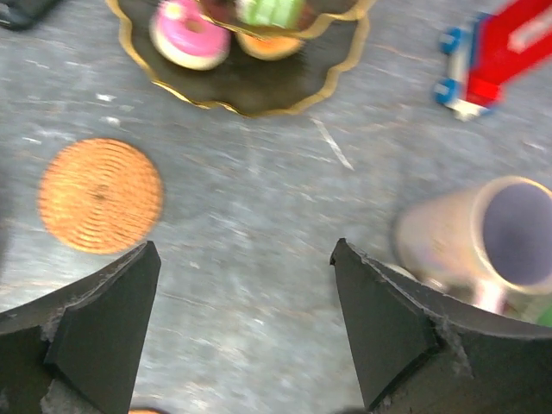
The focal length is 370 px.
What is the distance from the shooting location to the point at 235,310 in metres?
0.346

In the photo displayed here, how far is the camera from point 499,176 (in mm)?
440

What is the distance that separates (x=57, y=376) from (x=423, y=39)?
49.0 centimetres

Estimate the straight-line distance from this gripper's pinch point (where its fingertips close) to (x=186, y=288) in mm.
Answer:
211

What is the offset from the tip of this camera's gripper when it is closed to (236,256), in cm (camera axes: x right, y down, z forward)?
(-2.6, 3.0, 20.6)

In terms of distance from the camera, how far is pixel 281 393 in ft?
1.129

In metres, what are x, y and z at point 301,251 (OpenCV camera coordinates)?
(0.024, 0.044, 0.370)

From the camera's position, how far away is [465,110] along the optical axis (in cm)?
41.9

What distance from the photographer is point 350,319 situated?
0.428 feet

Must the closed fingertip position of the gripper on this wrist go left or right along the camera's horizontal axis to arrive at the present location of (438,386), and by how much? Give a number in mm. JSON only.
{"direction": "right", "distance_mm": 43}

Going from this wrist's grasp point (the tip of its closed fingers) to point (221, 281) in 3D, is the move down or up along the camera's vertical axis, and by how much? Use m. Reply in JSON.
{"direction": "down", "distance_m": 0.053}

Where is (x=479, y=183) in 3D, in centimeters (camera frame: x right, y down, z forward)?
(22.6, -2.6, 43.1)

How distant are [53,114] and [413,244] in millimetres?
361

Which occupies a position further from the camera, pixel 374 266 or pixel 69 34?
pixel 69 34

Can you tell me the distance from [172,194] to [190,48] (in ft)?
0.440

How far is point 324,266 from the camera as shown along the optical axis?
374 mm

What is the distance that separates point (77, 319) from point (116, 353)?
28 mm

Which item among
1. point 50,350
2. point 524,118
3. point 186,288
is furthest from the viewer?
point 524,118

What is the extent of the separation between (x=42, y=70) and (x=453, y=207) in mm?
390

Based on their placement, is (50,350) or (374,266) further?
(374,266)

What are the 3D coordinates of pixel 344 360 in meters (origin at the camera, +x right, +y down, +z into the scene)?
(0.065, 0.148, 0.363)

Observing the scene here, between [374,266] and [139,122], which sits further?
[139,122]

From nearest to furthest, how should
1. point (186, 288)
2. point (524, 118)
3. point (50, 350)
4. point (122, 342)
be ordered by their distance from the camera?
point (50, 350)
point (122, 342)
point (186, 288)
point (524, 118)

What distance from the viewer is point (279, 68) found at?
1.225 ft

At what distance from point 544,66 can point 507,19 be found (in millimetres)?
153

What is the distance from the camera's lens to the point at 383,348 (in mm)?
100

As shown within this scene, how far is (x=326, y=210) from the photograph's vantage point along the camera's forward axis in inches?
15.10
